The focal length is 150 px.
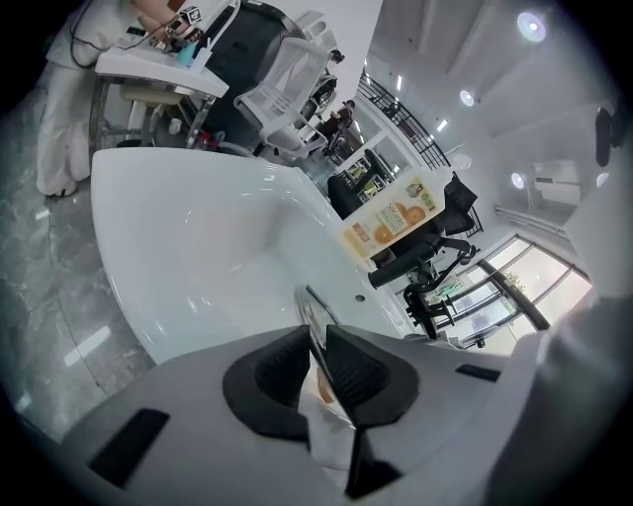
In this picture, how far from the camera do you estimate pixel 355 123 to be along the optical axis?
13.256 feet

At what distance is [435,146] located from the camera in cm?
354.0

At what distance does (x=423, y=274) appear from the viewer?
220mm

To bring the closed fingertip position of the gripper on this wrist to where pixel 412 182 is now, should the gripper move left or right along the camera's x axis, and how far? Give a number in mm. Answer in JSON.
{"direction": "right", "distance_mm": 160}

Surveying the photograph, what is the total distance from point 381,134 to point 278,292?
572.7 cm

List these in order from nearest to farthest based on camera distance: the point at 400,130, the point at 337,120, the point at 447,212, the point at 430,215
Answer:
the point at 430,215 < the point at 447,212 < the point at 337,120 < the point at 400,130

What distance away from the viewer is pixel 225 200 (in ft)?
0.536

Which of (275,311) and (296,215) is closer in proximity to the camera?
(275,311)

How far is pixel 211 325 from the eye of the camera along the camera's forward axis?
0.167 metres

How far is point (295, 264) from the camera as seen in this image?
0.322 m

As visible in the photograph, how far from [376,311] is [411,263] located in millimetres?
130

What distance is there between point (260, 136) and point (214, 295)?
0.808 meters

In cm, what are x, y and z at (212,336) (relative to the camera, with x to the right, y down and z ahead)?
(-14.2, 11.7, 16.1)

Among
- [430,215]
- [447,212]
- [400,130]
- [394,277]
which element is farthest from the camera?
[400,130]

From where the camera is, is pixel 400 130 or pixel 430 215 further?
pixel 400 130

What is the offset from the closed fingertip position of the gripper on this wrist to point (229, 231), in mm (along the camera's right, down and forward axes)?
(-131, -80, 84)

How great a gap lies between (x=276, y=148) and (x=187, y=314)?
0.985 meters

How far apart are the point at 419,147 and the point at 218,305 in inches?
240.69

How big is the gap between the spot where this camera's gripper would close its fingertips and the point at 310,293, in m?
0.219

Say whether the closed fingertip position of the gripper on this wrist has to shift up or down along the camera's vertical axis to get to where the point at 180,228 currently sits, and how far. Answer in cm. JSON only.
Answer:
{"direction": "up", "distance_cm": 7.6}

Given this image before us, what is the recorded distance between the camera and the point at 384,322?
30.7 cm

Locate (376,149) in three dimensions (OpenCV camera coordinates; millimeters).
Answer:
(1987, -3377, 4223)

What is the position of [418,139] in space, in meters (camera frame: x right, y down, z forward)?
(3.362, -3.663, 3.659)

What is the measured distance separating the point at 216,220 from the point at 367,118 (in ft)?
19.714

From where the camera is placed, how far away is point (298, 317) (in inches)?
10.85

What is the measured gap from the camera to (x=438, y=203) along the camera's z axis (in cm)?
22.0

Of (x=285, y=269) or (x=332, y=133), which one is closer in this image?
(x=285, y=269)
